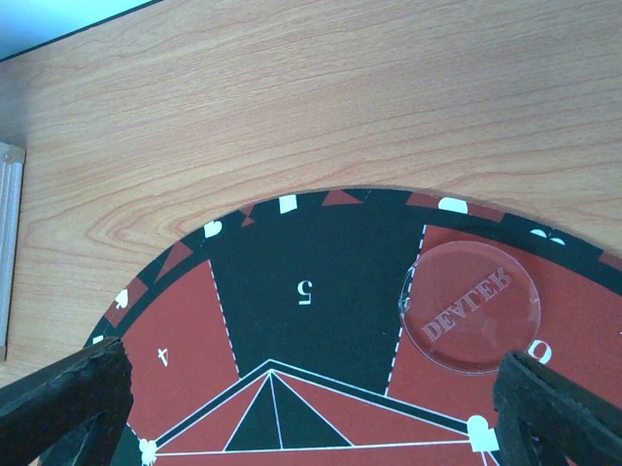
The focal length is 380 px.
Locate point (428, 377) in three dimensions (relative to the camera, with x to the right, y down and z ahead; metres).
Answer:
(0.056, 0.070, 0.181)

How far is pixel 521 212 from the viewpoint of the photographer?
6.96 inches

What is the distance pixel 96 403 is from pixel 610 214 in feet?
0.650

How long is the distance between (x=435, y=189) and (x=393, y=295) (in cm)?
5.9

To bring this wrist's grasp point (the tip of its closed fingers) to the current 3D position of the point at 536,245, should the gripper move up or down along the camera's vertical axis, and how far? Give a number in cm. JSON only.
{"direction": "up", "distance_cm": 2.6}

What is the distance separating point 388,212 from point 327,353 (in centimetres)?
8.3

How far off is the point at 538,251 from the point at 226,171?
18.9 centimetres

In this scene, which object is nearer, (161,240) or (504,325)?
(504,325)

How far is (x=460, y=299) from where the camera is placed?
0.579ft

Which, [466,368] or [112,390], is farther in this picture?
[466,368]

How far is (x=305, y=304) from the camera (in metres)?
0.215

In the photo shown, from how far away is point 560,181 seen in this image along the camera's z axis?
17.2 cm

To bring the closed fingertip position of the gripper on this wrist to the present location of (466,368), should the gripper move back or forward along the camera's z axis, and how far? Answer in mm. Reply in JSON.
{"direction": "forward", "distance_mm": 78}

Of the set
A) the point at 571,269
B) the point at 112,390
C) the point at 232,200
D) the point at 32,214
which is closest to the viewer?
the point at 112,390

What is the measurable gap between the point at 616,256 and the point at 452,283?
0.066 meters

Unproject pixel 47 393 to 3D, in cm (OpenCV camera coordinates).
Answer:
(-4.7, 2.9, 6.7)

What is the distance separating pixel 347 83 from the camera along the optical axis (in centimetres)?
22.8

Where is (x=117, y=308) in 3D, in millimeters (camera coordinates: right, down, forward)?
(-144, 58, 282)

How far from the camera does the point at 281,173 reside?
0.239m

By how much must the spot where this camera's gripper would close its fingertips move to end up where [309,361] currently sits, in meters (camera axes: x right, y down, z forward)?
(-0.002, 0.039, 0.113)

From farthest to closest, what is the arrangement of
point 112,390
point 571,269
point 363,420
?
point 363,420 → point 571,269 → point 112,390

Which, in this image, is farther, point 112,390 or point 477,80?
point 477,80

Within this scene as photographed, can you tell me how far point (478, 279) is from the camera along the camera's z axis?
17.4 cm

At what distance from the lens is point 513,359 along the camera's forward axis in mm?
88

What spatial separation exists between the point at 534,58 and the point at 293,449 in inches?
9.30

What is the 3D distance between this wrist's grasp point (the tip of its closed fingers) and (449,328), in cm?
10.4

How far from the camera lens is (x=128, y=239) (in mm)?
291
